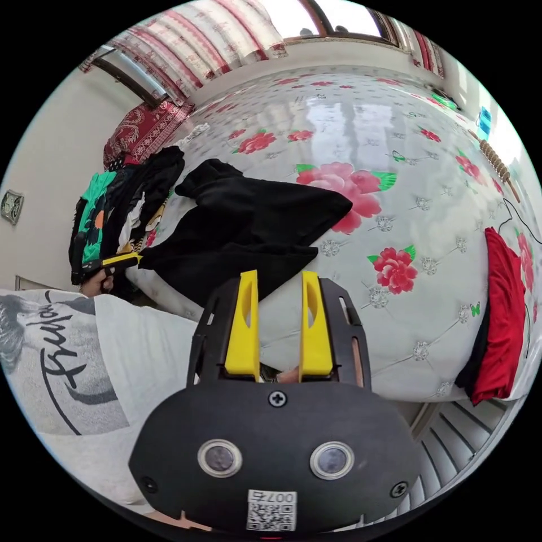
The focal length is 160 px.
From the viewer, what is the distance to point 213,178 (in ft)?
1.495

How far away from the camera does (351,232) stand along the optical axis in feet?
0.952

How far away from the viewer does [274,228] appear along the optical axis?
32.8cm

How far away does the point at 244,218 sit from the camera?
331 mm

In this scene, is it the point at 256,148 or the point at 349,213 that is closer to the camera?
the point at 349,213

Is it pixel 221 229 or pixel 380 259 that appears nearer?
pixel 380 259

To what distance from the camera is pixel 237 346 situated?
69mm

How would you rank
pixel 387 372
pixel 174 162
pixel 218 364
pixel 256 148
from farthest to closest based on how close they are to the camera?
1. pixel 174 162
2. pixel 256 148
3. pixel 387 372
4. pixel 218 364

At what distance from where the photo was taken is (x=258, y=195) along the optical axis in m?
0.332

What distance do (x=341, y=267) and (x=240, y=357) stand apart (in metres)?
0.267

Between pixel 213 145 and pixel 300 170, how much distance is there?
572 mm

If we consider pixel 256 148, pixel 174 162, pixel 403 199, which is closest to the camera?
pixel 403 199

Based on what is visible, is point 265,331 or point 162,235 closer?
point 265,331

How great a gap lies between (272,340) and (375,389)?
22.2cm

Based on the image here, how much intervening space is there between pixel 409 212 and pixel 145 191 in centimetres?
96.7

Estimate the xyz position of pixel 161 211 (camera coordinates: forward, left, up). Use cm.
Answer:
(56.7, 49.4, 29.7)

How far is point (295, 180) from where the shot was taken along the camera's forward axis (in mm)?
368

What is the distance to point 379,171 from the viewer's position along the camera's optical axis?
290 mm

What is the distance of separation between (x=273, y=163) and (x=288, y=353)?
0.508 metres

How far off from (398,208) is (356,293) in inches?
8.50

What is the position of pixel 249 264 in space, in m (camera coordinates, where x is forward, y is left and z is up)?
(0.324, 0.048, 0.029)

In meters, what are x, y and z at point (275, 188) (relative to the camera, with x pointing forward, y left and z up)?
(0.326, -0.005, 0.203)

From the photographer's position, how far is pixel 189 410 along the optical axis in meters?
0.039
